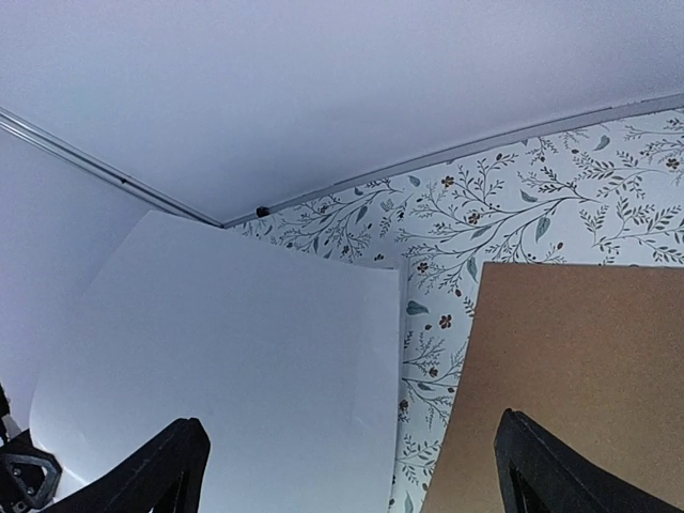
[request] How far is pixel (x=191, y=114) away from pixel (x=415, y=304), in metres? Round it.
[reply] 0.45
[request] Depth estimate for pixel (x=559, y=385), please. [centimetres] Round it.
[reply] 30
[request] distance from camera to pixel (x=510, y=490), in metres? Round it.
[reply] 0.08
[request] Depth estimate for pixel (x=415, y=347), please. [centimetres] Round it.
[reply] 42
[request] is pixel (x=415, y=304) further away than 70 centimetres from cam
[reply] No.
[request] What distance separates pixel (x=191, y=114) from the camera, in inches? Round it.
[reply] 21
